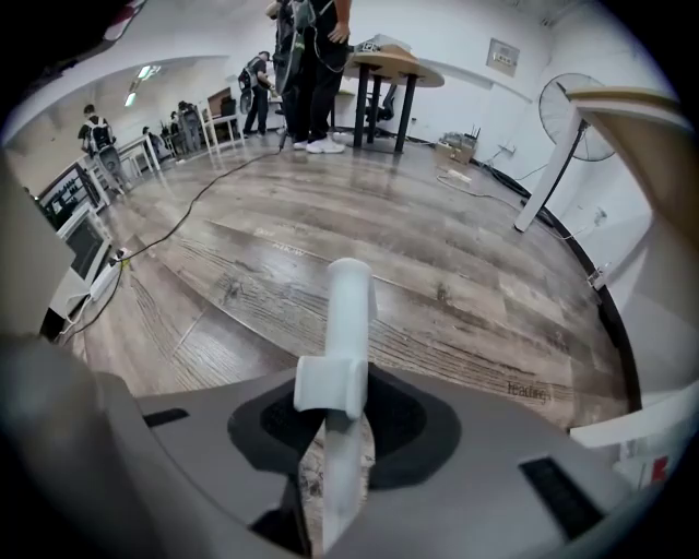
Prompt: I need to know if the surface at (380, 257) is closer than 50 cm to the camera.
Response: Yep

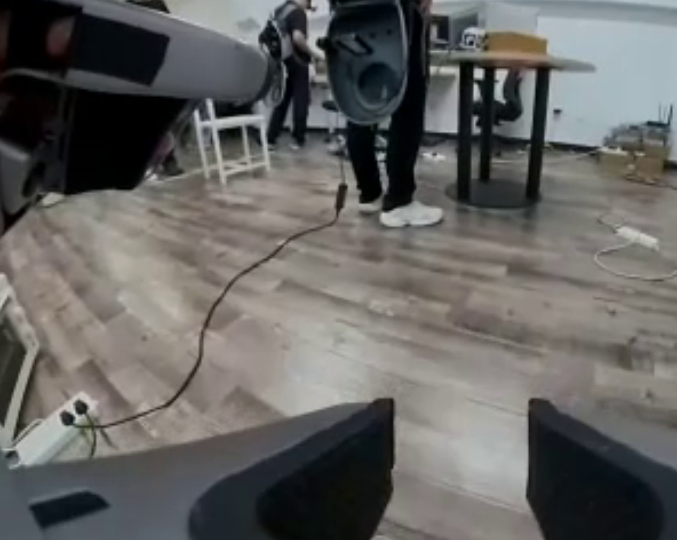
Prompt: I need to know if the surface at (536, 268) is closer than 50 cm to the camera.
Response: Nope

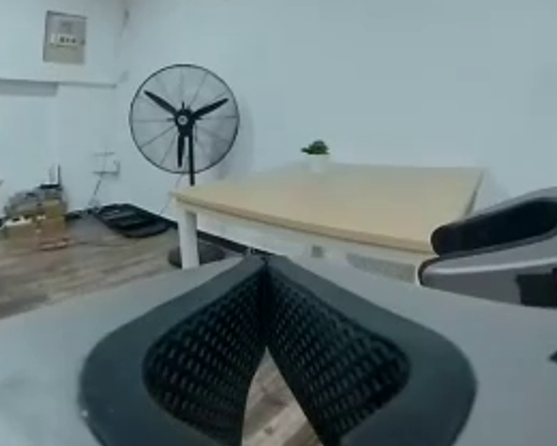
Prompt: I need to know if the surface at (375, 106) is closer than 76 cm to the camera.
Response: Nope

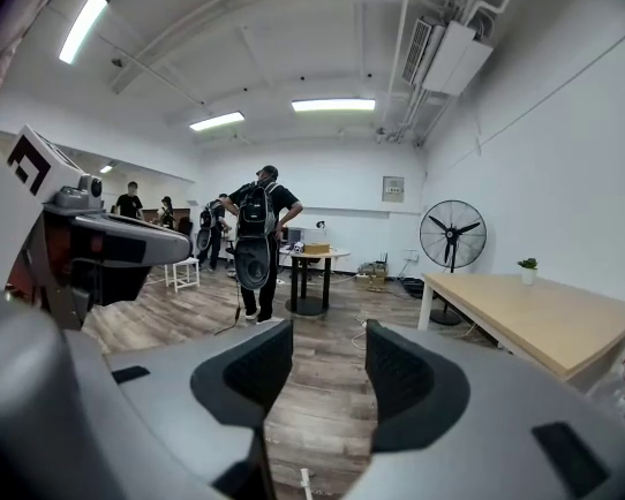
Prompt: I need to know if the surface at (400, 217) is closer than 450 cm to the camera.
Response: Yep

